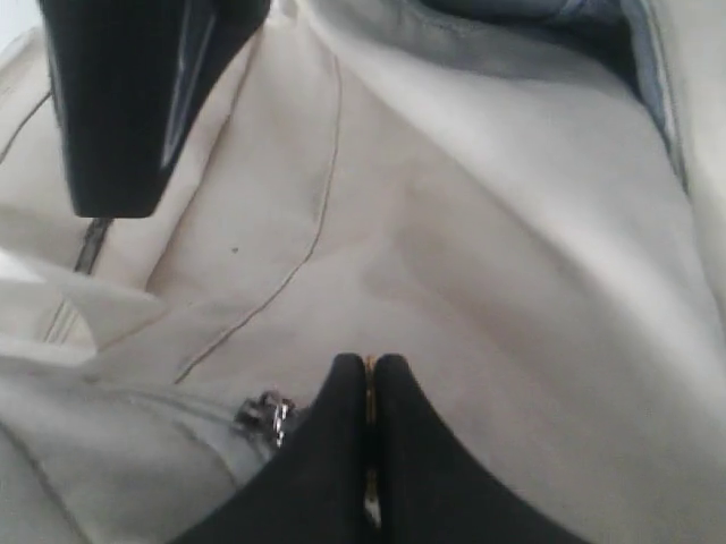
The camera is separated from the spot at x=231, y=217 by 29.3 cm.
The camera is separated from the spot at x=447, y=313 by 25.8 cm.
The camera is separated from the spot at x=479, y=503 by 6.7 cm.
